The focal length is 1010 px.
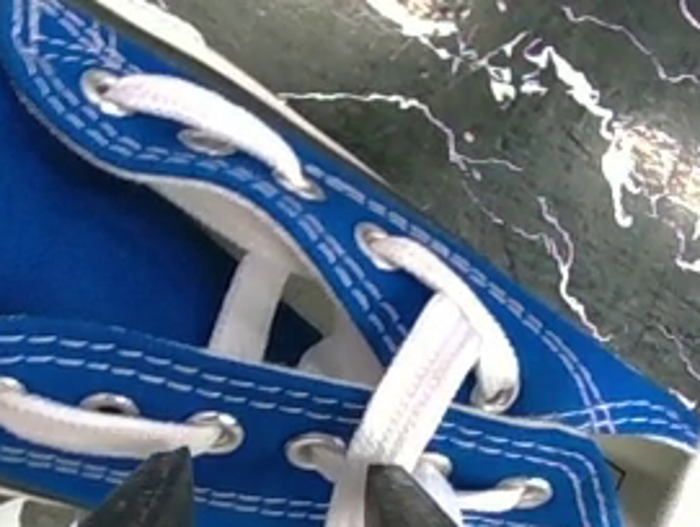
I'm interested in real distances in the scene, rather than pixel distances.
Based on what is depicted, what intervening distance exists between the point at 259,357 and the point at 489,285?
43mm

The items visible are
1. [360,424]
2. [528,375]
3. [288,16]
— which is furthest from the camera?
[288,16]

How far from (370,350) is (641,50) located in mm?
145

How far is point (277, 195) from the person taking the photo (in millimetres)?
156

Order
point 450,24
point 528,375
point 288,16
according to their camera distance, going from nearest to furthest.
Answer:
point 528,375, point 288,16, point 450,24

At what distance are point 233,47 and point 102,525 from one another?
12.4 cm

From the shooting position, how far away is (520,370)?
6.80 inches

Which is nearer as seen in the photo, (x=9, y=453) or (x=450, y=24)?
(x=9, y=453)

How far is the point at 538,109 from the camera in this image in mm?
250

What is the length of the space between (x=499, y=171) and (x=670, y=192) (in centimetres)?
5.6

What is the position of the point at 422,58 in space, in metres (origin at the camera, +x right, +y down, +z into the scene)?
(0.016, -0.046, 0.233)

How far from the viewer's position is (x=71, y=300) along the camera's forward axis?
0.151m

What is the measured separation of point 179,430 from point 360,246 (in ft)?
0.131

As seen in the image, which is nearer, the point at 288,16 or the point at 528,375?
the point at 528,375

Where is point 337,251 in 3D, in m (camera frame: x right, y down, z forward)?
(-0.002, -0.002, 0.155)

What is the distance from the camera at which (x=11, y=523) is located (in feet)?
0.622

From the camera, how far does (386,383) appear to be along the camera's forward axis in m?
0.145

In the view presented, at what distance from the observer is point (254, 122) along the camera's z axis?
0.526 feet

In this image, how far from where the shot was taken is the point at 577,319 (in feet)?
0.849

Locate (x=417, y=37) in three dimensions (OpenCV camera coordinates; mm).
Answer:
(15, -50, 232)

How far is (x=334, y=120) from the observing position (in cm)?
22.3

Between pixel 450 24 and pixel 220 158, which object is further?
pixel 450 24
